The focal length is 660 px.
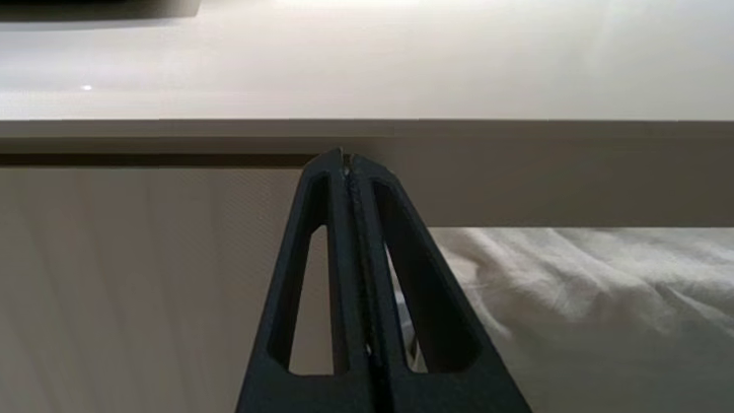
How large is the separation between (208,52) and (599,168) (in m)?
0.287

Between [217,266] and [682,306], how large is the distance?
0.555m

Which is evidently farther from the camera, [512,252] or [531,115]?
[512,252]

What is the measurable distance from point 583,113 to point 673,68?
0.101 metres

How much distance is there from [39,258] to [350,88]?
26.5 cm

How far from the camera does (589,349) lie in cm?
80.0

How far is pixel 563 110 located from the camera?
448 mm

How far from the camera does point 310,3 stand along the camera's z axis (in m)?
0.543

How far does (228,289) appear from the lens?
0.516 m

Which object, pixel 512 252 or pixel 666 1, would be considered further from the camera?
pixel 512 252

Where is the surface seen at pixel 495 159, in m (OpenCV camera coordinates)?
(0.084, -0.031, 0.458)

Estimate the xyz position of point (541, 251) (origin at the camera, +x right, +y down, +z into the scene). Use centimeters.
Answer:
(19.7, 5.1, 79.3)

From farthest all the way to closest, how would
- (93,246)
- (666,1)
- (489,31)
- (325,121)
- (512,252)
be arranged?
1. (512,252)
2. (666,1)
3. (489,31)
4. (93,246)
5. (325,121)

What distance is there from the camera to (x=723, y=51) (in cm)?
52.5

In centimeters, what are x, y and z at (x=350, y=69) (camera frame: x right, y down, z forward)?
(-1.4, -9.7, 46.9)

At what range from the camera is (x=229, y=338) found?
561mm

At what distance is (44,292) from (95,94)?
0.588ft

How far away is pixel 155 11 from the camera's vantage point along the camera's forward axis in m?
0.519

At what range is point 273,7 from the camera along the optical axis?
0.536 metres

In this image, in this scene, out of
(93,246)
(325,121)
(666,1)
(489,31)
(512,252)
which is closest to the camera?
(325,121)

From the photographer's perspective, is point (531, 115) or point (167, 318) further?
point (167, 318)

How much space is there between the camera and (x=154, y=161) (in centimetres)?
42.9

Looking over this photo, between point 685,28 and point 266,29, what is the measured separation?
328 mm
